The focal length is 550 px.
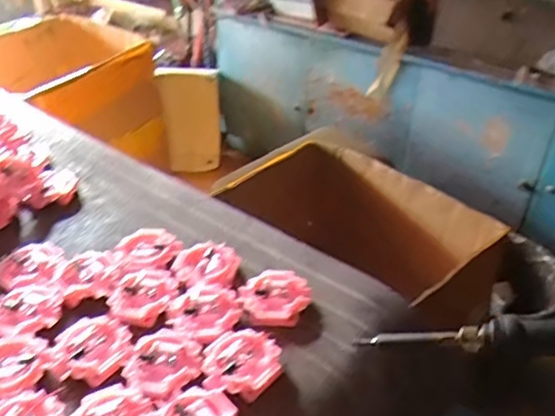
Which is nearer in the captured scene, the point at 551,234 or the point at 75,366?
the point at 75,366

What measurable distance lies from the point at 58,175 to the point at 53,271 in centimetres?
15.8

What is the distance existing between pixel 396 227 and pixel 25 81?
3.737 ft

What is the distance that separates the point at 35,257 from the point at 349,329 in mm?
276

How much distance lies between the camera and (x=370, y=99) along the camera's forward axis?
152.4 cm

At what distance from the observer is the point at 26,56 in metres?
1.51

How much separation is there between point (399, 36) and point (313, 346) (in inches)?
40.63

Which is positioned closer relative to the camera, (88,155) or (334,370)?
(334,370)

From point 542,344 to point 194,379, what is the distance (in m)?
0.22

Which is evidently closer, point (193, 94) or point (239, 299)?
point (239, 299)

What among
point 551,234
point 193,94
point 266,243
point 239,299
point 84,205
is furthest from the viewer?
point 193,94

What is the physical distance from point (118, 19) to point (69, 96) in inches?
39.33

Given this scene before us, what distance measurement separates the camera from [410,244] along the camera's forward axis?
3.214 feet

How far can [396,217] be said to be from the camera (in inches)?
38.04

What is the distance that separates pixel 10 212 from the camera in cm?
53.8

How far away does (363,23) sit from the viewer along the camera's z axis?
1375 mm

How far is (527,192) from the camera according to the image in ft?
4.41

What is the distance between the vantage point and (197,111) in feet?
5.67

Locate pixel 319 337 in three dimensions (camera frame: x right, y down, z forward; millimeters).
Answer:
(33, 100, 424)

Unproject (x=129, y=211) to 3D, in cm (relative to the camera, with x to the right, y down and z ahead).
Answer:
(-15.1, 0.4, 55.9)

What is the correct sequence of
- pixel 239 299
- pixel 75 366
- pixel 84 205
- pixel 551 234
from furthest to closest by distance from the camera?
pixel 551 234, pixel 84 205, pixel 239 299, pixel 75 366

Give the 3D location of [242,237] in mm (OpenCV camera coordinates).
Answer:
(-33, 28, 524)

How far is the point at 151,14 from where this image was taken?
2.21m
